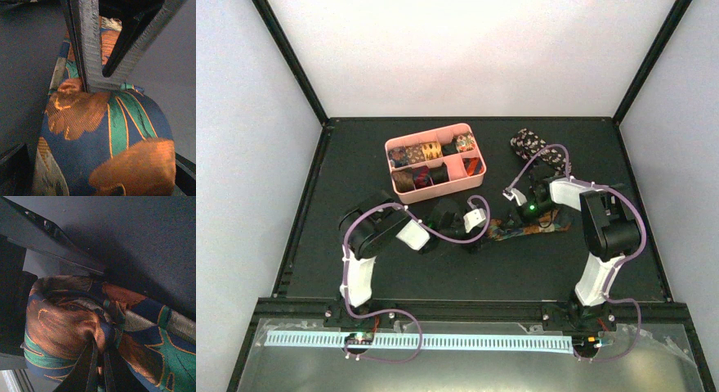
### What is the depth value of the roll near <114, 139>?
a. 2.0 centimeters
b. 3.7 centimeters
c. 12.2 centimeters
d. 6.7 centimeters
d

### Does the roll near <114, 139> lie on the left-hand or right-hand side of the gripper?
a. left
b. right
b

### In the end effector frame, what up/down move lines me up with the roll near <114, 139>?
a. 2.7 centimeters up
b. 2.7 centimeters down
a

